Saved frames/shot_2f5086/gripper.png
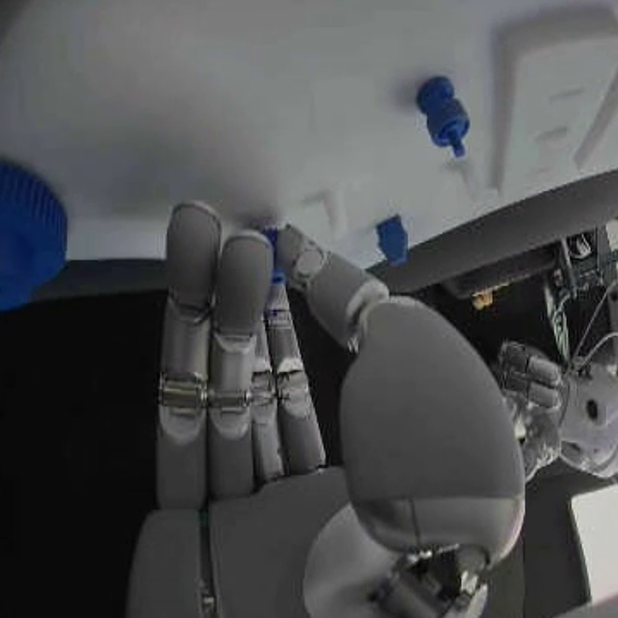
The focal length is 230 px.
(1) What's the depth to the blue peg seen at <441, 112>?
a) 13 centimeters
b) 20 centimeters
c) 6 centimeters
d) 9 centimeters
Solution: c)
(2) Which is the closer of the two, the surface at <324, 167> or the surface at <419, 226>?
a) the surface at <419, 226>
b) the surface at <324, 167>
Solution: b)
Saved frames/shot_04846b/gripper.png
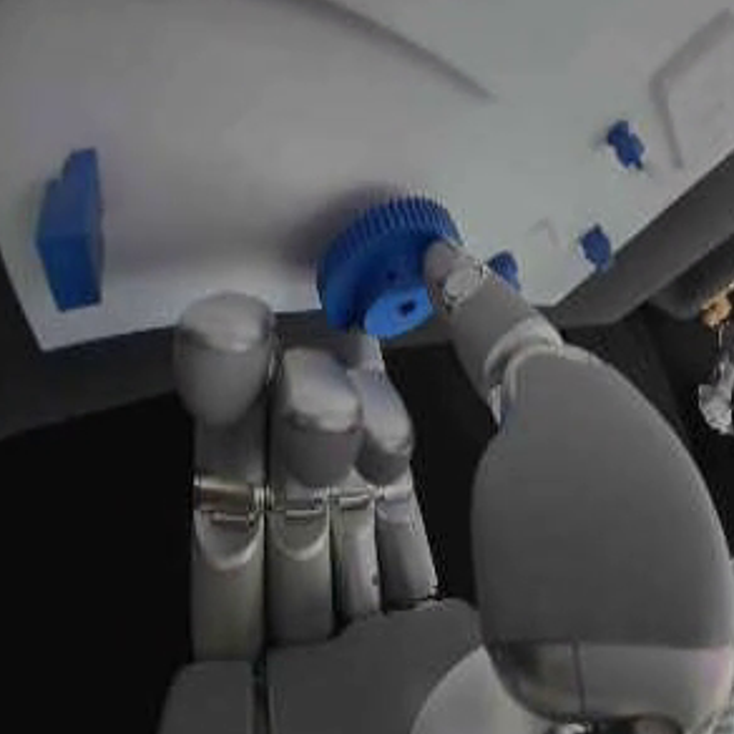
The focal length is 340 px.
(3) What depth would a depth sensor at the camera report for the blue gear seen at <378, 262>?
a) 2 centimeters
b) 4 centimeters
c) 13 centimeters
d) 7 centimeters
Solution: c)
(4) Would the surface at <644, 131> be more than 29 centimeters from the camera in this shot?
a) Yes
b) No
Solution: b)
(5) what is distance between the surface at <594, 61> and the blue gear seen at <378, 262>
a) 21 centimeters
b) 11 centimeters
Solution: b)
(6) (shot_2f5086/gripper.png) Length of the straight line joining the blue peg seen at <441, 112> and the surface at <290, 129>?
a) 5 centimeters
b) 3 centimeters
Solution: a)
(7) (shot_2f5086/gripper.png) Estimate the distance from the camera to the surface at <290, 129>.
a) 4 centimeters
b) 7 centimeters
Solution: b)
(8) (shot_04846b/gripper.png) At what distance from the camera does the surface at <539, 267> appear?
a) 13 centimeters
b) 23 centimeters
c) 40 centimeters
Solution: b)
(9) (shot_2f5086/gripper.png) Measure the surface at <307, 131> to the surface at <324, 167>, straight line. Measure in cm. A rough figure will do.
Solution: 2 centimeters
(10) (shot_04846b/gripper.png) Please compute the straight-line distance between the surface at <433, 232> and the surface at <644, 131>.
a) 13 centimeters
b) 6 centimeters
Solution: a)
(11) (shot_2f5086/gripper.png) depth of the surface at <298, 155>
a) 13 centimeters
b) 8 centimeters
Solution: b)
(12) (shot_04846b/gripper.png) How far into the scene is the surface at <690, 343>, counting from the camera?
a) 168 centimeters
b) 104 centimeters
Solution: a)
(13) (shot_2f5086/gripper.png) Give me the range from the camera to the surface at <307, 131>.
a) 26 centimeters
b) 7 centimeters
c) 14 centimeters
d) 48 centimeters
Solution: b)
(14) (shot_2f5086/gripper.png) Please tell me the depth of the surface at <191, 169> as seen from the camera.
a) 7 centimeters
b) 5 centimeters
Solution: a)
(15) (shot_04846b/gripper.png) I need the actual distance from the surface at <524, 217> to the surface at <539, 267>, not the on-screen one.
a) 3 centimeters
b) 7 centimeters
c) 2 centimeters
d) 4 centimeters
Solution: b)
